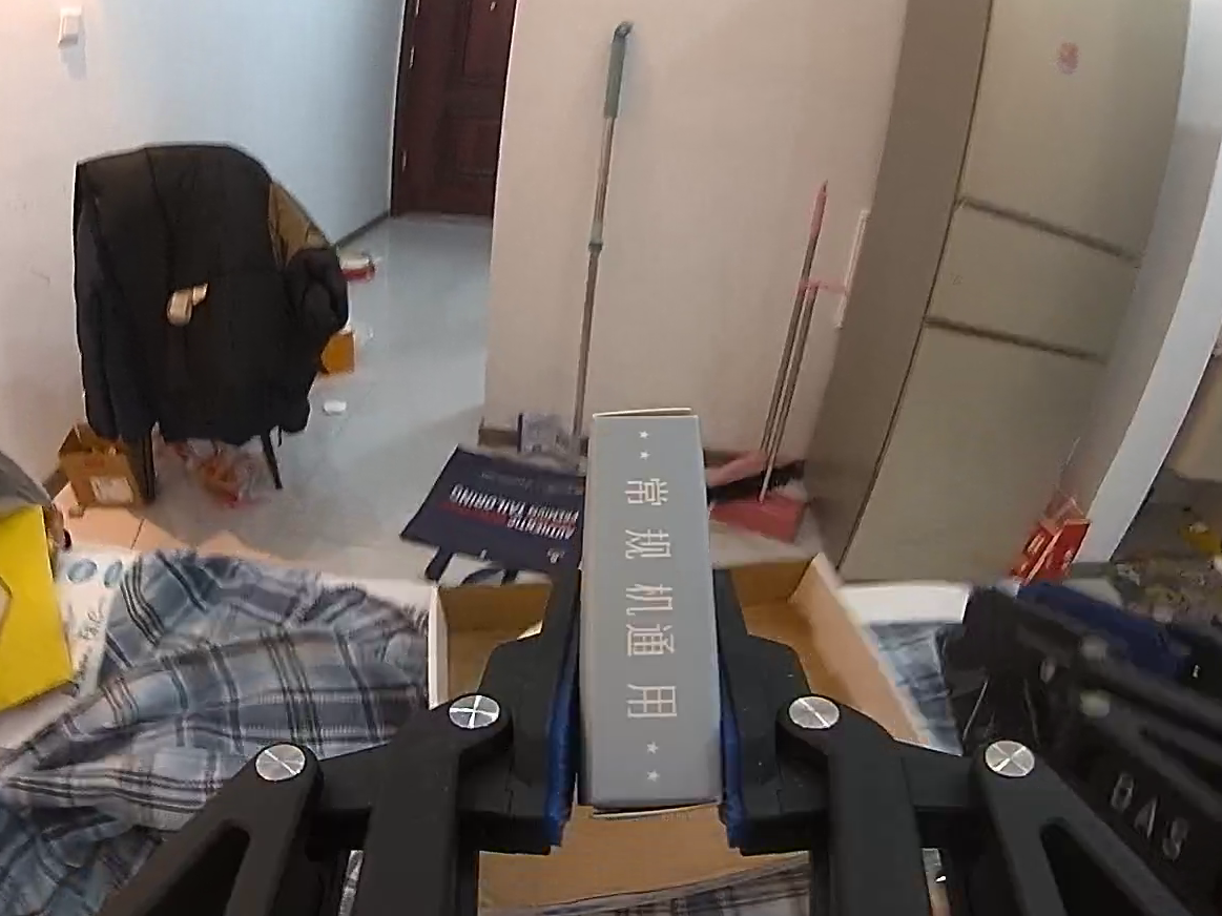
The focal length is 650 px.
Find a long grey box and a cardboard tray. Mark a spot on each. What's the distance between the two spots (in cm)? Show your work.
Long grey box: pixel (649, 606), depth ≈ 9.1 cm
Cardboard tray: pixel (855, 641), depth ≈ 35.3 cm
Gap in the image plane ≈ 16.3 cm
Depth gap = 35.3 - 9.1 = 26.2 cm
Distance = √(gap in the image plane² + depth gap²) = √(16.3² + 26.2²) = 30.9 cm
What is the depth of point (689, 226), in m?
1.561
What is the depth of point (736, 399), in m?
1.795
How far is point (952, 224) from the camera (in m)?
1.085
